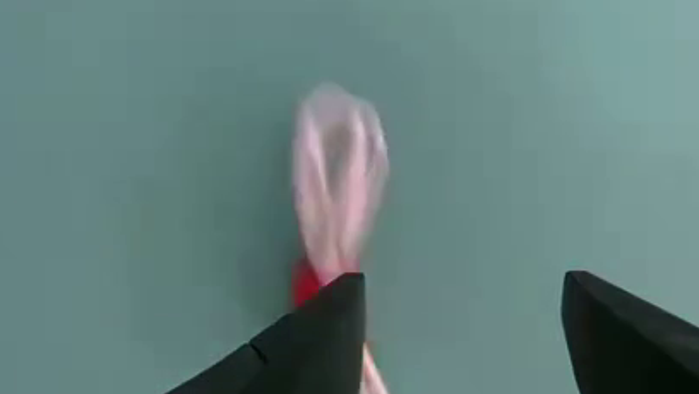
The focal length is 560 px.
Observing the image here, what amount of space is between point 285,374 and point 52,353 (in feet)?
0.494

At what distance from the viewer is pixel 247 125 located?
0.178 m

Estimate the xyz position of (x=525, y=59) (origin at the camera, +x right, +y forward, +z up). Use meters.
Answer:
(0.058, 0.179, 0.046)

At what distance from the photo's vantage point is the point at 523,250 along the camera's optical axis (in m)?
0.190

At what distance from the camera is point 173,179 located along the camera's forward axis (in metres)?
0.180

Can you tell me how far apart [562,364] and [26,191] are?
0.615ft

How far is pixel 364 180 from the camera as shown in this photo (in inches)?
7.08

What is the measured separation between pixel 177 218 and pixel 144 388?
0.058 metres

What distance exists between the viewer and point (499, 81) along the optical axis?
18.0cm

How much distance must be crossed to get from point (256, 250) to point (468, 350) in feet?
0.270

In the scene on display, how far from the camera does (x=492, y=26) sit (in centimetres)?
17.6

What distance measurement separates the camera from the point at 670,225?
19.2cm

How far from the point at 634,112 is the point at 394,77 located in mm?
86

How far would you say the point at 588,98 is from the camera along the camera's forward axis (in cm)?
18.2

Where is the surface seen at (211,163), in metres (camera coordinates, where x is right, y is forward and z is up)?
(-0.042, 0.180, 0.010)

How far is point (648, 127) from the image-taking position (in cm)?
18.5

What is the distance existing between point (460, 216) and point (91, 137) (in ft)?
0.382

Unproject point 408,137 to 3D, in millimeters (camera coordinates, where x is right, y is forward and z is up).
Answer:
(20, 181, 19)
